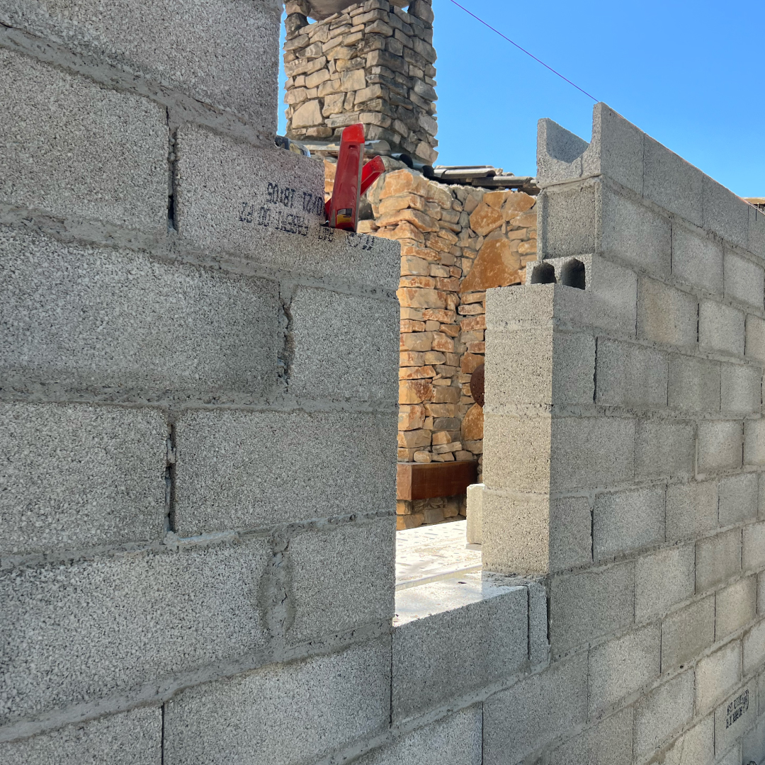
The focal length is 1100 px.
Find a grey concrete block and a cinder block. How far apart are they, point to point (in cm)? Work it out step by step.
Grey concrete block: at (270, 212), depth ≈ 196.2 cm
Cinder block: at (280, 467), depth ≈ 196.6 cm
Difference across the image ≈ 45.5 cm
Depth difference = 196.6 - 196.2 = 0.4 cm
Total distance = √(difference across the image² + depth difference²) = √(45.5² + 0.4²) = 45.5 cm
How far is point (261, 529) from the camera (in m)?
1.94
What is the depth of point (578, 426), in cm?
273.8
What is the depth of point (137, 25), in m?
1.77
